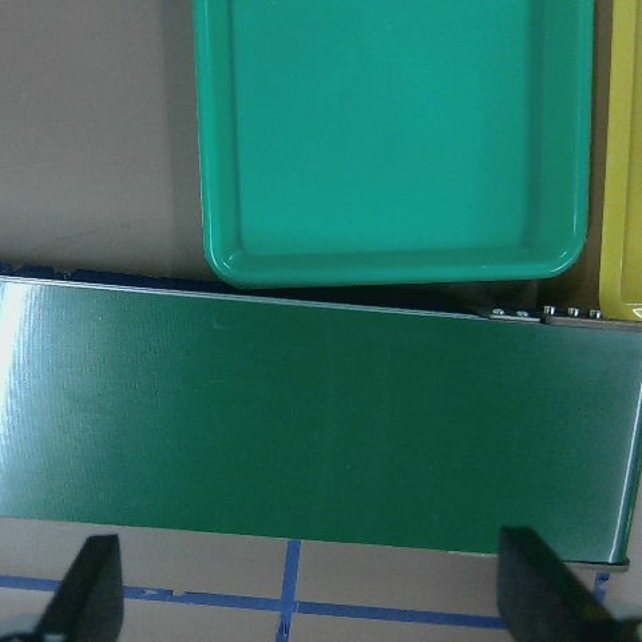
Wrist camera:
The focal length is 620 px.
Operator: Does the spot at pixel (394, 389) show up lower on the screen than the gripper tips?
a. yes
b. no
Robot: b
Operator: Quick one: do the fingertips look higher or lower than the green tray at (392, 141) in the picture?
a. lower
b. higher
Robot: a
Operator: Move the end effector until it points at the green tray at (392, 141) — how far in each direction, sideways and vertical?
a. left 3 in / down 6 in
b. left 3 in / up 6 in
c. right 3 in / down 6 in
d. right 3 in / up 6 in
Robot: d
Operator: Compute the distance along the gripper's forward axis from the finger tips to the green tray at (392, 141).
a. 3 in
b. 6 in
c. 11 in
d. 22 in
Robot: c
